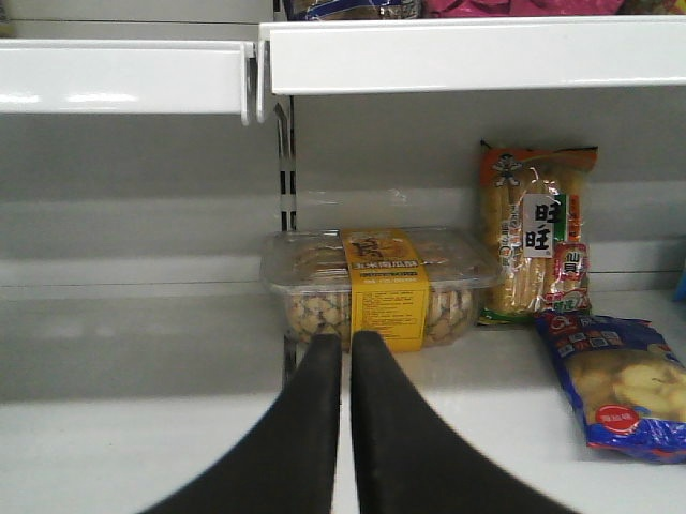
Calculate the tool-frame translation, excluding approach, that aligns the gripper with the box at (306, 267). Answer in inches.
Left: 1.3 in, down: 5.7 in

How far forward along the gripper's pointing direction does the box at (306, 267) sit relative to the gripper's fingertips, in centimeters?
37.8 cm

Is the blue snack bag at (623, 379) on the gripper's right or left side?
Right

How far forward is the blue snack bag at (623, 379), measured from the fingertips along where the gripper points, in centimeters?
26.2 cm

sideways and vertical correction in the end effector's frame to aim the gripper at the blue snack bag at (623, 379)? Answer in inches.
Right: 9.2 in, down: 7.6 in

